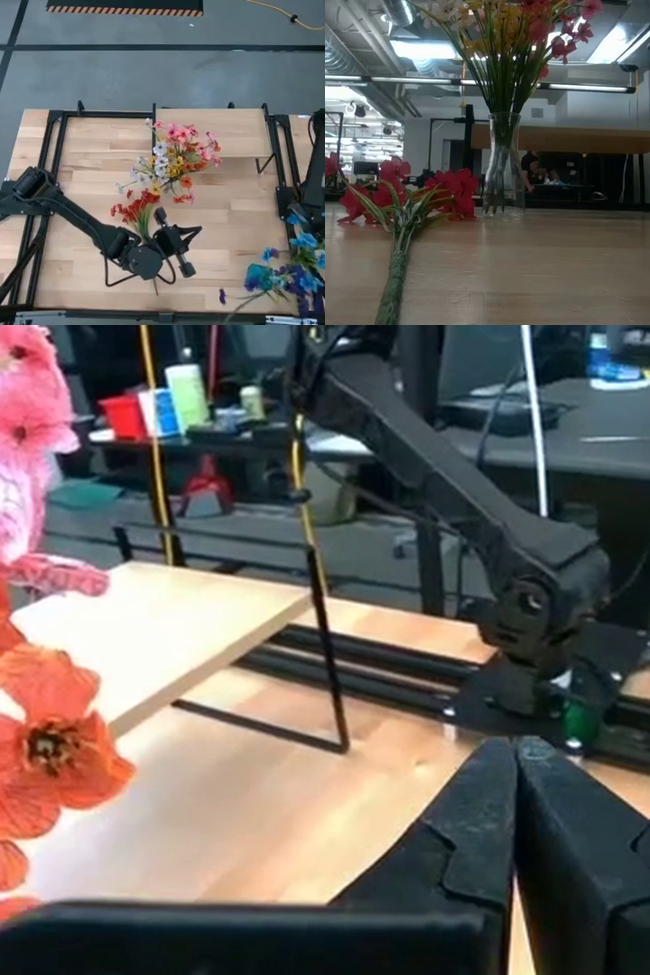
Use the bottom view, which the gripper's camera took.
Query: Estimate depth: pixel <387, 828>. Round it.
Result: 48 centimetres
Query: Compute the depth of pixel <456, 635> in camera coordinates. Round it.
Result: 69 centimetres
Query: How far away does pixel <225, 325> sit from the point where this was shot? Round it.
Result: 397 centimetres
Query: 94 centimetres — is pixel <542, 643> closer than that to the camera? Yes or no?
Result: Yes
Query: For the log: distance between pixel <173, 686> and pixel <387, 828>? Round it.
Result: 18 centimetres
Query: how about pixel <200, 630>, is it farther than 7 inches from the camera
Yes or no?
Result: Yes
